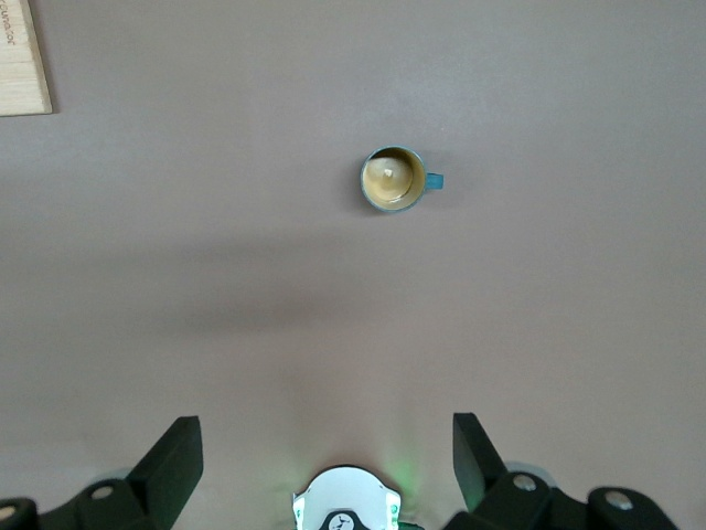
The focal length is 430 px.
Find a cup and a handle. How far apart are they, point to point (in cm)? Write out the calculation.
Cup: pixel (395, 179), depth ~ 61.1 cm
Handle: pixel (435, 181), depth ~ 59.0 cm
Gap across the image ~ 5.3 cm
Depth gap = 61.1 - 59.0 = 2.1 cm
Distance = sqrt(gap across the image**2 + depth gap**2) = sqrt(5.3**2 + 2.1**2) = 5.7 cm
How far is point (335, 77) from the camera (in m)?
0.582
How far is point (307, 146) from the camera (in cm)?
60.4
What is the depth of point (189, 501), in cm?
76.1
